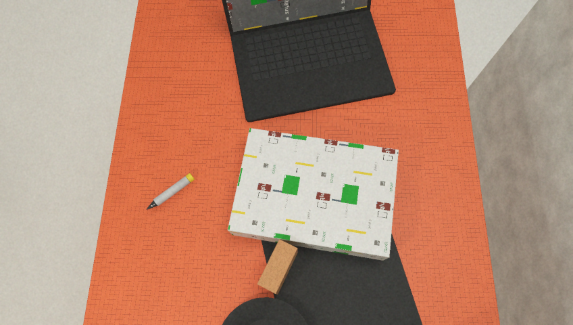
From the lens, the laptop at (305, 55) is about 89cm away.
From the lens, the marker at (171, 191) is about 79cm away.
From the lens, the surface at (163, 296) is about 74cm away.
